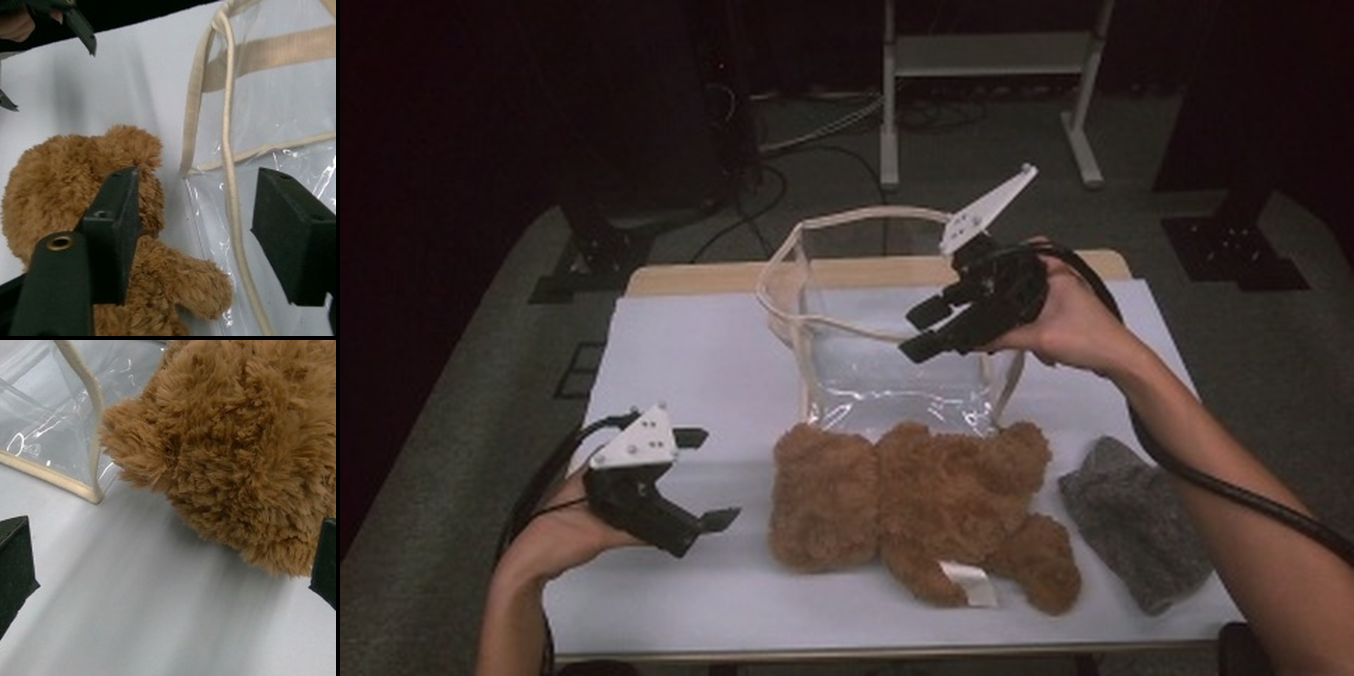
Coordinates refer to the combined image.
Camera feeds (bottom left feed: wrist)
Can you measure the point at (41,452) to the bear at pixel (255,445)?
22.9 centimeters
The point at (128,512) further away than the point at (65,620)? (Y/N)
Y
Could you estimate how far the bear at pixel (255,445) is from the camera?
11.6 centimeters
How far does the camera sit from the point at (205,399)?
12.1 centimeters
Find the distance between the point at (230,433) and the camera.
11.7 centimeters
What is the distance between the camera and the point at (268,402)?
11.1 centimeters
